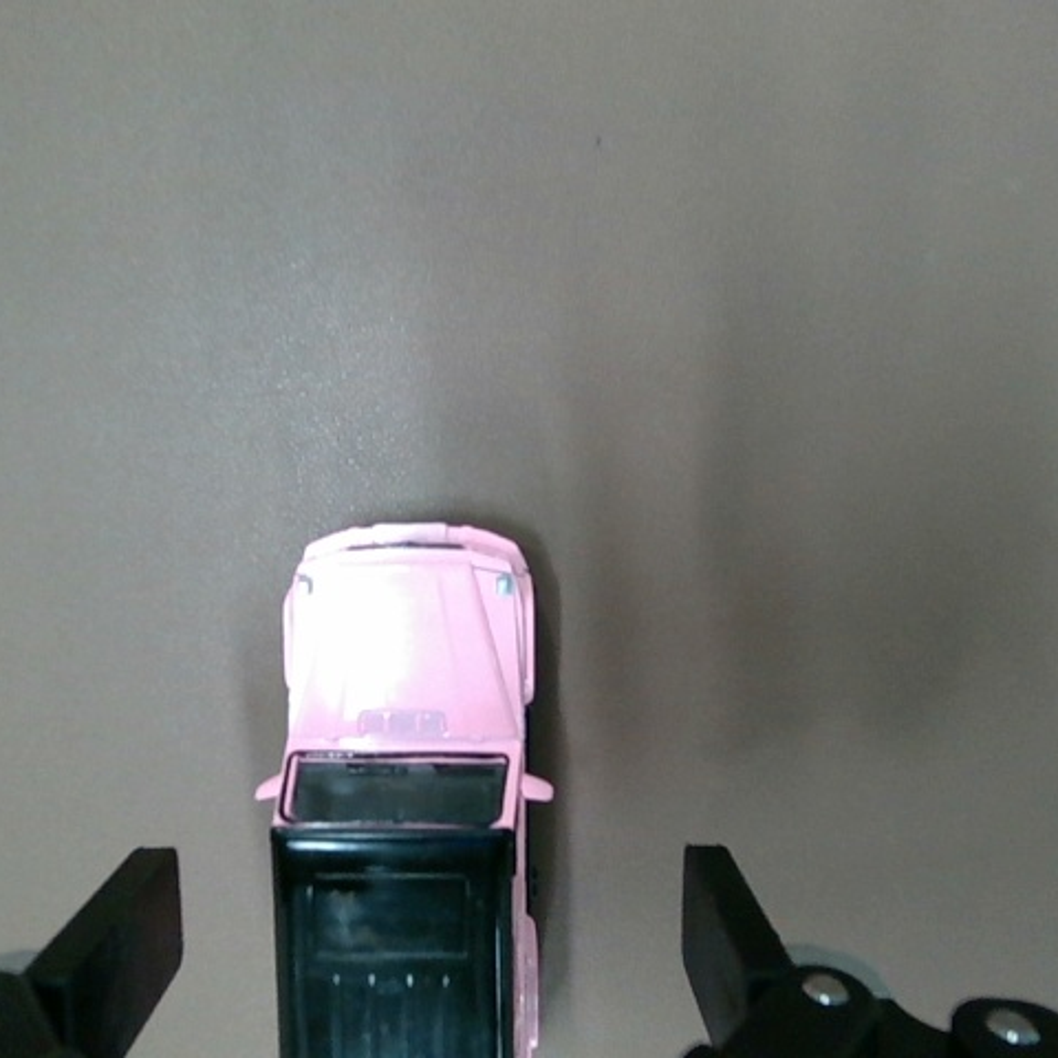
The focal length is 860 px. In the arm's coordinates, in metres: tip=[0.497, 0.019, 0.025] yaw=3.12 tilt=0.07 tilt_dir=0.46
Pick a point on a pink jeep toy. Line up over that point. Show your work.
Pink jeep toy: pixel (408, 730)
Where the gripper would land: (433, 861)
Error right in the image: about -0.005 m
Error up in the image: about 0.025 m
Image right, in the arm's axes = (cos(yaw), sin(yaw)) = (cos(3.12), sin(3.12)) = (-1.000, 0.022)
Image up, in the arm's axes = (-sin(yaw), cos(yaw)) = (-0.022, -1.000)
Move = error right * image right + error up * image up = -0.005 * (-1.000, 0.022) + 0.025 * (-0.022, -1.000) = (0.004, -0.025) m
New position = tip + move = (0.497, 0.019) + (0.004, -0.025) = (0.501, -0.006) m
Length of the move = sqrt(0.004^2 + (-0.025)^2) = 0.025 m
Lined up before the move (within 0.02 m)? 0.025 >= 0.02, so no
